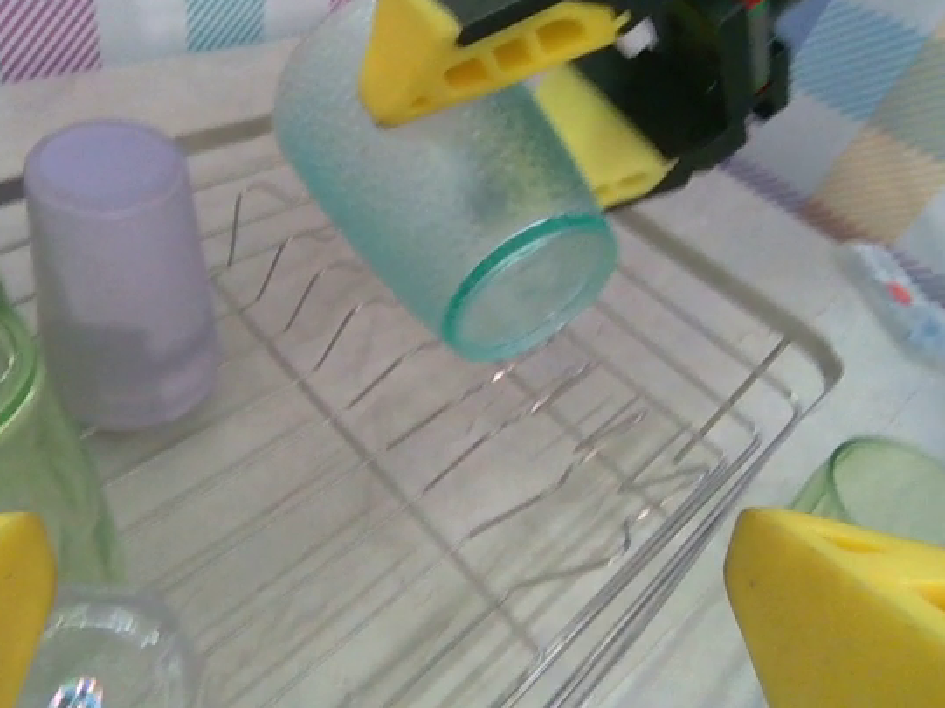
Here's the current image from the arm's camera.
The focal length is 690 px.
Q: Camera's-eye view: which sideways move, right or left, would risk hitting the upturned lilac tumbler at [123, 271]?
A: Left.
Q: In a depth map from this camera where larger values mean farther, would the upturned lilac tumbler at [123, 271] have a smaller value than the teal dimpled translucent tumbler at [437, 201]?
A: No.
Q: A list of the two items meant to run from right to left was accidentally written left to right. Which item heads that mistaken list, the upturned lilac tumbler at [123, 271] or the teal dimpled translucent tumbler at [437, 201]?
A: The upturned lilac tumbler.
